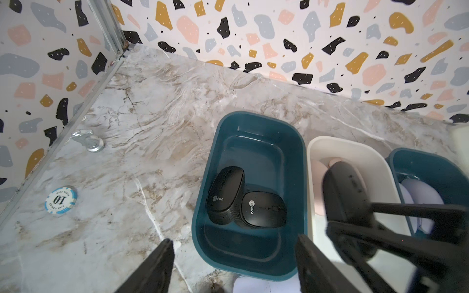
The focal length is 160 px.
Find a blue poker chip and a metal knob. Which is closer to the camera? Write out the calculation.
Blue poker chip: at (61, 200), depth ≈ 26.5 cm
Metal knob: at (91, 143), depth ≈ 29.7 cm
Depths: 26.5 < 29.7
Answer: blue poker chip
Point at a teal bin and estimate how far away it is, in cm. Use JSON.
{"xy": [258, 143], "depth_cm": 35.6}
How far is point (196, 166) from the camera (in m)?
0.324
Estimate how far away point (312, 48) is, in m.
0.409
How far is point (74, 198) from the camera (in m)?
0.271
